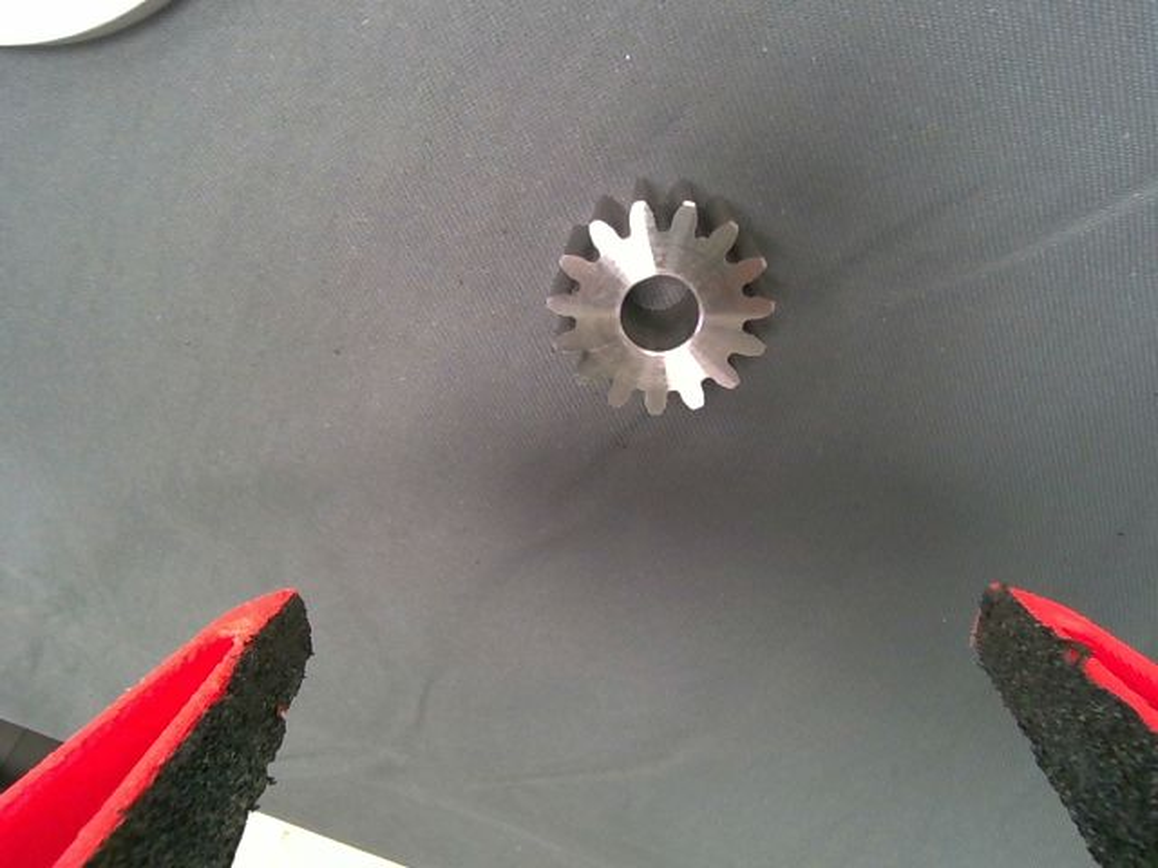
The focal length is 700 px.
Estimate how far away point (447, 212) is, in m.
0.148
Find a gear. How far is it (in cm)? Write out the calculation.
Location: (661, 308)
Endpoints: (596, 380), (733, 224)
Size in pixels = √((733 − 596)² + (380 − 224)²) = 208 px
Physical size ≈ 3.8 cm
Depth = focal length × physical size ÷ size in pixels = 700 × 3.8 ÷ 208 = 12.8 cm
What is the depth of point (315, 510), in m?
0.190
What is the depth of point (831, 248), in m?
0.145
